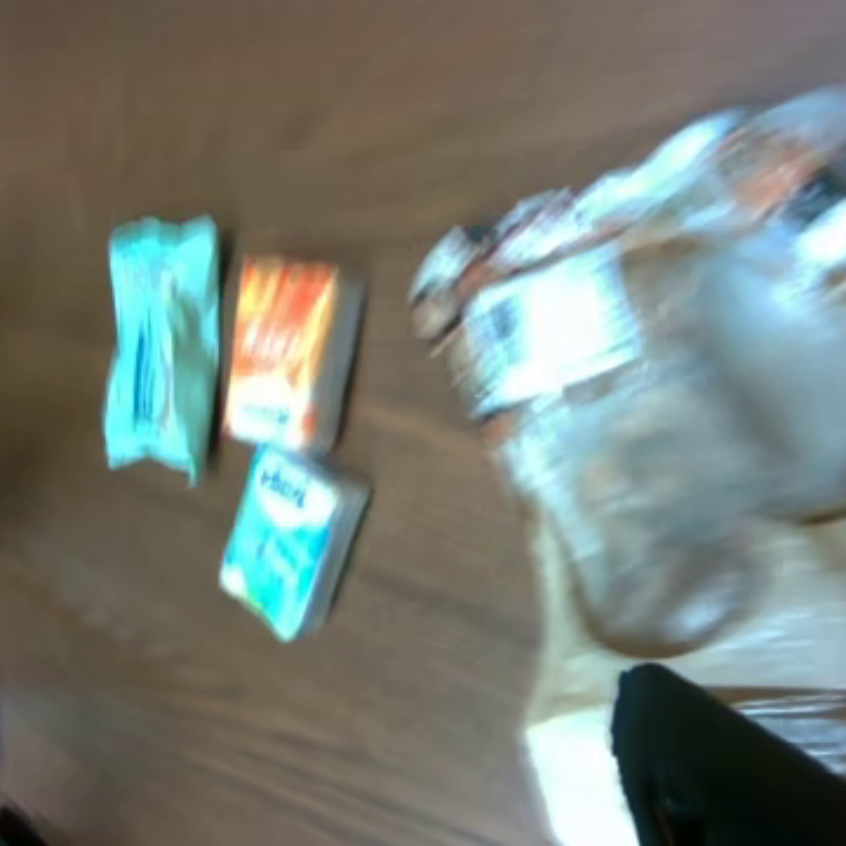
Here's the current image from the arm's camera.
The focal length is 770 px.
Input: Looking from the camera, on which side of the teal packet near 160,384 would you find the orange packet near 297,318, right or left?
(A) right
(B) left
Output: (A) right
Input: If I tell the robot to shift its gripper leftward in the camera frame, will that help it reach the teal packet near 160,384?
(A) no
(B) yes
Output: (B) yes
